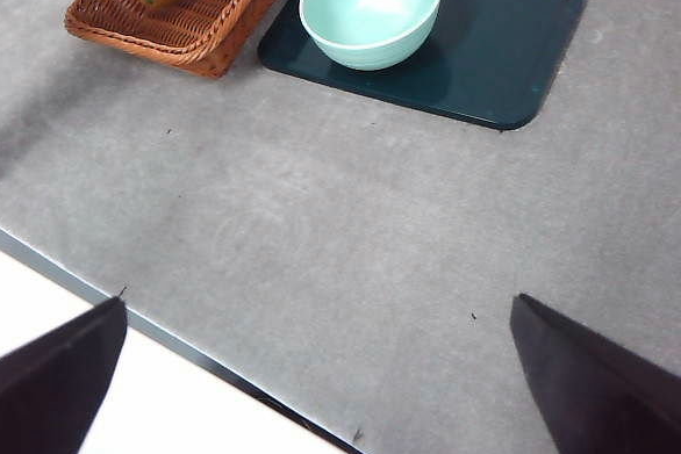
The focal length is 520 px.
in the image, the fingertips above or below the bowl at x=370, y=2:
below
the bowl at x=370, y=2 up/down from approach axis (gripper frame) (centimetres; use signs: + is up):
5
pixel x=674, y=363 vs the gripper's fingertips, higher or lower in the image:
lower
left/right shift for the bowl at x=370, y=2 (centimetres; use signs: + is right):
5
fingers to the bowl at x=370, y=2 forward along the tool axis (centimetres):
41
